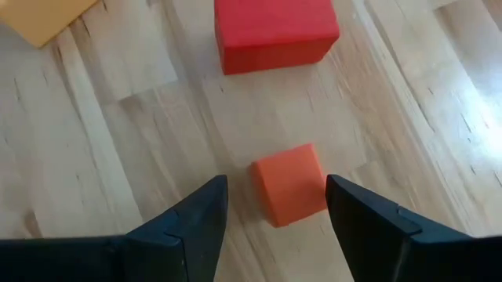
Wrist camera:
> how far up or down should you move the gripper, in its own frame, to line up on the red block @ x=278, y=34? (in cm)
up: 6.1cm
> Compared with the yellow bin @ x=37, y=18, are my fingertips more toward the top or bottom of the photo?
bottom
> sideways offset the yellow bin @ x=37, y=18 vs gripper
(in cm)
left: 11.9cm
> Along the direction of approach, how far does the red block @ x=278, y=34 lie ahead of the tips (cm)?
approximately 3.9cm
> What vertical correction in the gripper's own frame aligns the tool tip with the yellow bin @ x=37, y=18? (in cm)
up: 6.9cm
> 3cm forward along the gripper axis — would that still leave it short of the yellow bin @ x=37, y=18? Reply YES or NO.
YES
